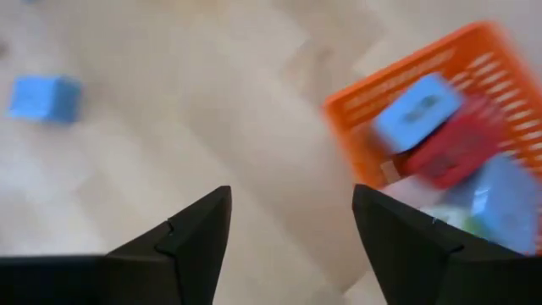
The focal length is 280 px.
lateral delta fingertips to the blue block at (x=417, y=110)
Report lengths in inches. Right by 3.1 in
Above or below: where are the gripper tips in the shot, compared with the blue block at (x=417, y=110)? Below
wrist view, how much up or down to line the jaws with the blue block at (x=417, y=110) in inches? Up by 0.8 in
